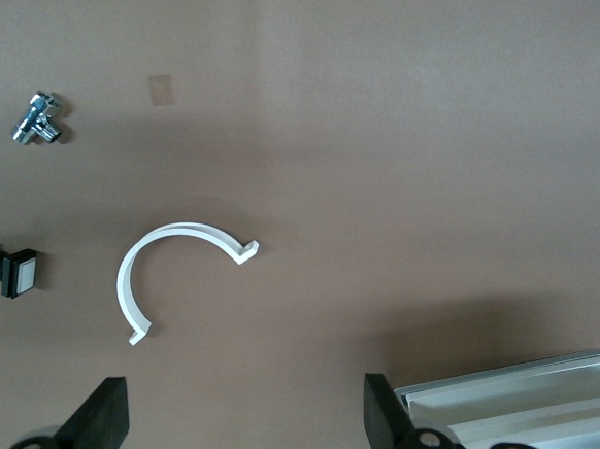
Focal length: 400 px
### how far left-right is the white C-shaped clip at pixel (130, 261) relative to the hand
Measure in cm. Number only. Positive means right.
-15.4

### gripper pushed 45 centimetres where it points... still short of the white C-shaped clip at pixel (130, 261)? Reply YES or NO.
NO

